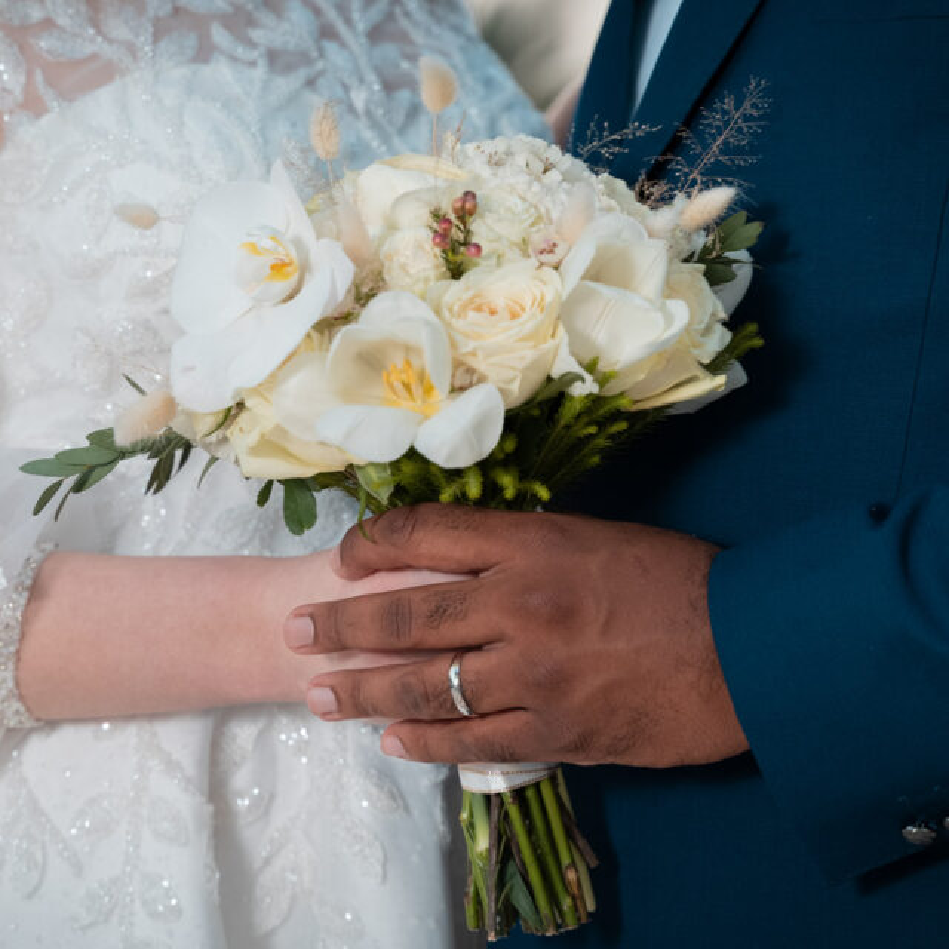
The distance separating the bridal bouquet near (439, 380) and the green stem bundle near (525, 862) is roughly 19.5 cm.
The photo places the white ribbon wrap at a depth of 54.6 cm.
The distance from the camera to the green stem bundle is 55.5 cm.
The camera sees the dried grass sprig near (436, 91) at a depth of 49.7 cm.
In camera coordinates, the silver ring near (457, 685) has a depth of 51.9 cm.
